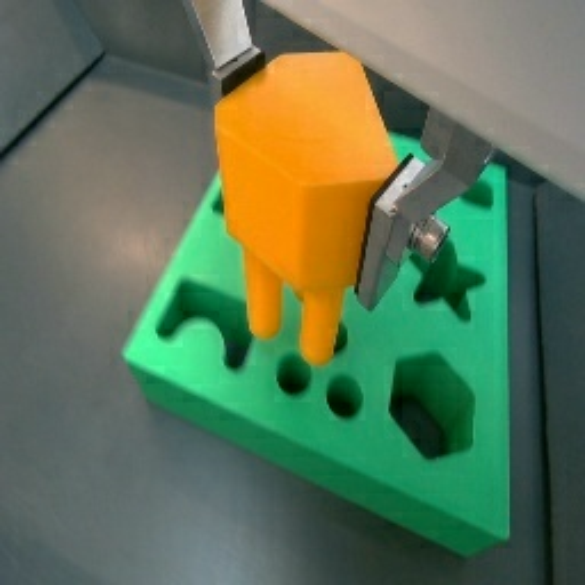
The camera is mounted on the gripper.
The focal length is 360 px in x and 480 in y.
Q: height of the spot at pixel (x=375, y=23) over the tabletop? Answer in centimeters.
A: approx. 21.1 centimetres
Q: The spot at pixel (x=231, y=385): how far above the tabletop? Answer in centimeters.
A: approx. 4.8 centimetres
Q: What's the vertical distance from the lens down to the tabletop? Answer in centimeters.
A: approx. 24.6 centimetres
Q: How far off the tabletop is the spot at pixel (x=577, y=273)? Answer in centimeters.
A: approx. 3.6 centimetres
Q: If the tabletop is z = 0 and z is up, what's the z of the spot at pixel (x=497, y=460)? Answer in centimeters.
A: approx. 4.8 centimetres
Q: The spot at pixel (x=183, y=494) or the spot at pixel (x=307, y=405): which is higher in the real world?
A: the spot at pixel (x=307, y=405)
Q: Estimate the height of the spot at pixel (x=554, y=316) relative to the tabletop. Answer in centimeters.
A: approx. 1.5 centimetres
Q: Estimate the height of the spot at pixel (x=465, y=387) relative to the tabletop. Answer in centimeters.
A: approx. 4.5 centimetres
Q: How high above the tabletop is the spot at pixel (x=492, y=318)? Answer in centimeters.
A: approx. 4.8 centimetres
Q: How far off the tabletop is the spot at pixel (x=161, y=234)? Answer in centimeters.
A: approx. 0.0 centimetres
